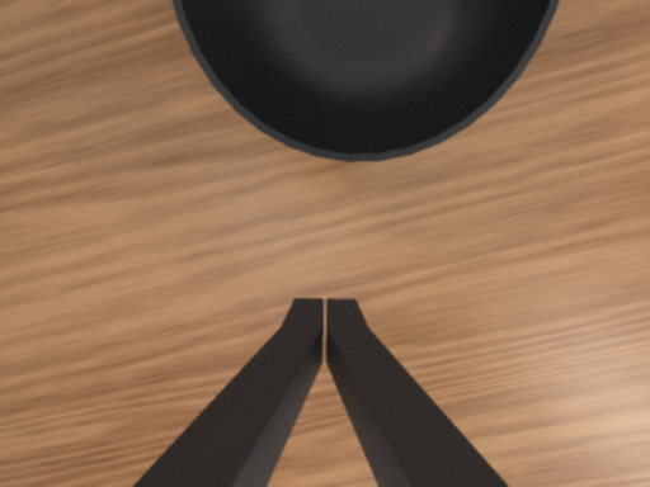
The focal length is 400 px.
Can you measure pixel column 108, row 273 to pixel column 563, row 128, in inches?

9.7

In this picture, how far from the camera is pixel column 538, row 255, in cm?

21.2

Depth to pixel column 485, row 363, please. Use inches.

9.2

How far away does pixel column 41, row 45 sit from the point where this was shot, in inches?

7.3

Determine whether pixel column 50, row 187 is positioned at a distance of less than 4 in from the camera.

no

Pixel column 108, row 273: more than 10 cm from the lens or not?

yes

